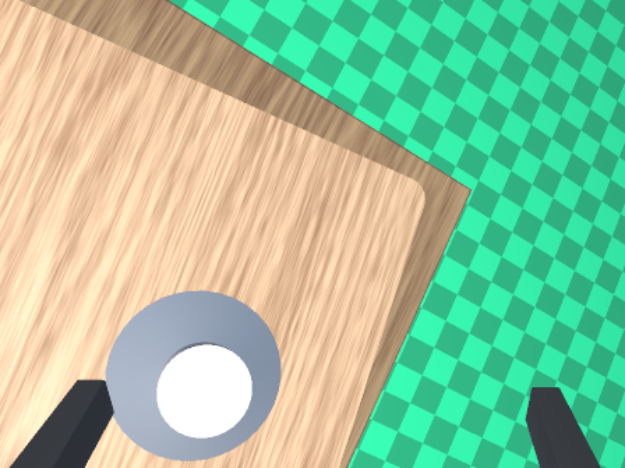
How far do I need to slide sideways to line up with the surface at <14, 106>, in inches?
6.9 in left
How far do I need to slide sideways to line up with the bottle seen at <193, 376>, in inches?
1.9 in left
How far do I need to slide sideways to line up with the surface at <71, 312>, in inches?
5.8 in left
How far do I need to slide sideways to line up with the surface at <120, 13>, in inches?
5.1 in left
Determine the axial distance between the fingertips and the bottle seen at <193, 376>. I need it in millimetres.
56 mm
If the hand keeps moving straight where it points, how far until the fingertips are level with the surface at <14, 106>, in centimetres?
21.2 cm
